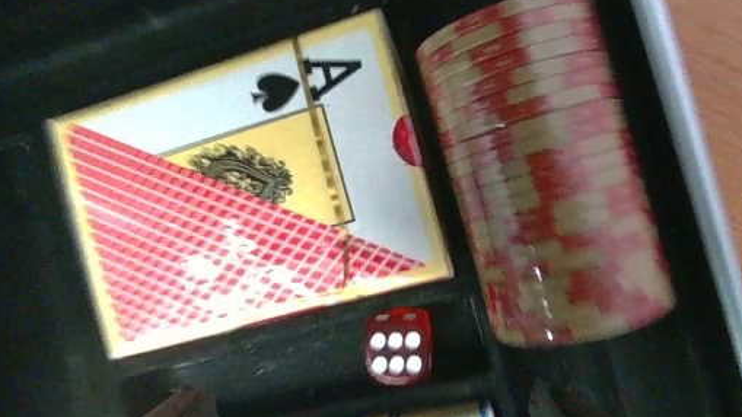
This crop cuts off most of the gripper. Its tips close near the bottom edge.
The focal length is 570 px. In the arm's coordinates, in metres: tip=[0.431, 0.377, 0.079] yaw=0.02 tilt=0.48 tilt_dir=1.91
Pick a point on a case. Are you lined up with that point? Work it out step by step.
Case: at (691, 155)
Spot straight below the gripper: (403, 352)
Offset right in the image ≈ 0.060 m
Offset up in the image ≈ 0.047 m
Image right, in the arm's axes = (cos(yaw), sin(yaw)) = (cos(0.02), sin(0.02)) = (1.000, 0.020)
Image up, in the arm's axes = (-sin(yaw), cos(yaw)) = (-0.020, 1.000)
Move = offset right × image right + offset up × image up = 0.060 × (1.000, 0.020) + 0.047 × (-0.020, 1.000) = (0.059, 0.048) m
Goal = tip + move = (0.431, 0.377) + (0.059, 0.048) = (0.490, 0.425) m
Distance to move = √(0.059² + 0.048²) = 0.076 m
Lined up (within 0.02 m)? 0.076 ≥ 0.02, so no
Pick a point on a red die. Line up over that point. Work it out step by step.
Red die: at (398, 347)
Spot straight below the gripper: (403, 352)
Offset right in the image ≈ -0.002 m
Offset up in the image ≈ 0.001 m
Image right, in the arm's axes = (cos(yaw), sin(yaw)) = (cos(0.02), sin(0.02)) = (1.000, 0.020)
Image up, in the arm's axes = (-sin(yaw), cos(yaw)) = (-0.020, 1.000)
Move = offset right × image right + offset up × image up = -0.002 × (1.000, 0.020) + 0.001 × (-0.020, 1.000) = (-0.002, 0.001) m
Goal = tip + move = (0.431, 0.377) + (-0.002, 0.001) = (0.429, 0.378) m
Distance to move = √((-0.002)² + 0.001²) = 0.002 m
Lined up to begin with (within 0.02 m)? 0.002 < 0.02, so yes
